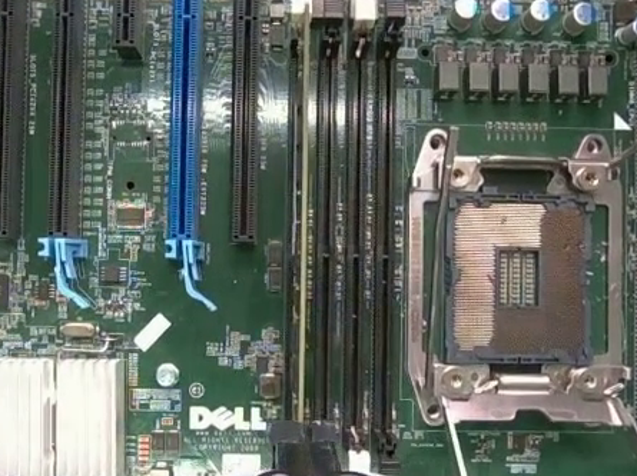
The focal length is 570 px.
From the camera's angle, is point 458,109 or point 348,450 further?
point 458,109

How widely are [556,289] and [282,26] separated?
0.437ft

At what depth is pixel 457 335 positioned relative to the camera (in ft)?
0.647

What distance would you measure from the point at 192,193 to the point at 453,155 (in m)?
0.090

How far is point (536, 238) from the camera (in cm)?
20.3

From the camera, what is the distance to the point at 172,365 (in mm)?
189

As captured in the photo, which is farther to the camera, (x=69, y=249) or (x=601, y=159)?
(x=601, y=159)

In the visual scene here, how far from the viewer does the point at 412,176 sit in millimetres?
199

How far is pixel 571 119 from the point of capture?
0.209 meters

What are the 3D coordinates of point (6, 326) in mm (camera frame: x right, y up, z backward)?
(-108, -31, -186)

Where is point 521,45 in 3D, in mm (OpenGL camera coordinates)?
(72, 69, -209)

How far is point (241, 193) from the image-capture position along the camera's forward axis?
19.1 centimetres

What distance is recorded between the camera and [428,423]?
195mm

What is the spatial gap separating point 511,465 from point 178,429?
118 millimetres

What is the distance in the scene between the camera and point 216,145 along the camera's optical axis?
7.74 inches

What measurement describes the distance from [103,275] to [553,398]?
15.8 centimetres

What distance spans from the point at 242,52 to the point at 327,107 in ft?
0.114

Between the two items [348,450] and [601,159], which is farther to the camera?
[601,159]

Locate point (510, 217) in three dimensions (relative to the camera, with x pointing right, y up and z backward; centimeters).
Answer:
(6.7, 0.7, -20.2)

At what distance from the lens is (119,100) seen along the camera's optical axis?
19.5 centimetres

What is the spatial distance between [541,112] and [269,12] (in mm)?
102
